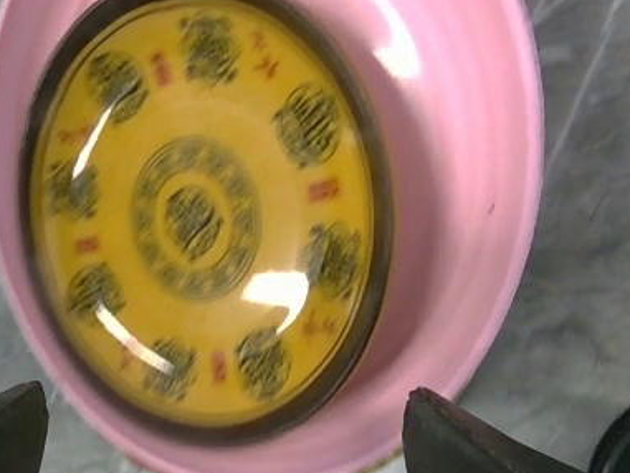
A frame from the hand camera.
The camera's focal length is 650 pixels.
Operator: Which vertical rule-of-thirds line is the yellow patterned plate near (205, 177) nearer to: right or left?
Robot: left
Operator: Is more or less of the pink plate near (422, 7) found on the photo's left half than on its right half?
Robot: less
